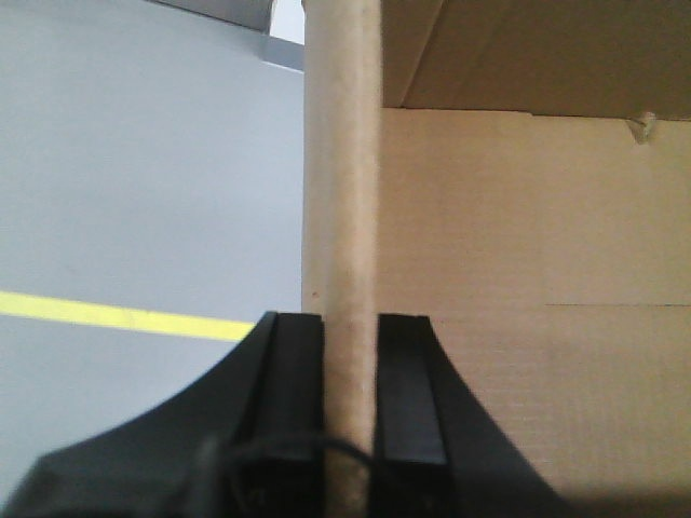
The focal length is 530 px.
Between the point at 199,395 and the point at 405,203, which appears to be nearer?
the point at 199,395

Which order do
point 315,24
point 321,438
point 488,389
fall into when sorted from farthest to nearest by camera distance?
point 488,389, point 315,24, point 321,438

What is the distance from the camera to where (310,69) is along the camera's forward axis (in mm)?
145

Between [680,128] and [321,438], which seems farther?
[680,128]

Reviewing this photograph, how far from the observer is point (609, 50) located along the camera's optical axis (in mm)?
270

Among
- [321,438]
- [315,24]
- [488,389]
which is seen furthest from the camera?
[488,389]

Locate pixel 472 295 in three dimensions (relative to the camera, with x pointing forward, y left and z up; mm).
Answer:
(315, -82, -35)

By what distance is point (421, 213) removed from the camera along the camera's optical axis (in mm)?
326

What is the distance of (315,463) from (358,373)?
1.8 cm

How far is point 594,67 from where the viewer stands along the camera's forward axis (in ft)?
0.931

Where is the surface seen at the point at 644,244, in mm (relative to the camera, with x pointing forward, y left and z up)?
(338, -196, -5)

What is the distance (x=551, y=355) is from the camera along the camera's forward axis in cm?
31.0

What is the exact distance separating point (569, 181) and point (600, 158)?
0.032 meters

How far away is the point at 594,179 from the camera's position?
0.344m

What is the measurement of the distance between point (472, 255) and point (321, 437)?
0.842 ft

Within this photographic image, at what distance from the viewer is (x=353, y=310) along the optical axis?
92 mm

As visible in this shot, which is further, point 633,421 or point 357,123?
point 633,421

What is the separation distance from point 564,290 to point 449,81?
0.464ft

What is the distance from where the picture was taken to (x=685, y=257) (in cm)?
32.8

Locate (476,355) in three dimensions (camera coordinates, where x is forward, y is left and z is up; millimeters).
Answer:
(308, -83, -69)

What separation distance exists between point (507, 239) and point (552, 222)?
3.2cm

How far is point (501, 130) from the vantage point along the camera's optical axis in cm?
34.6
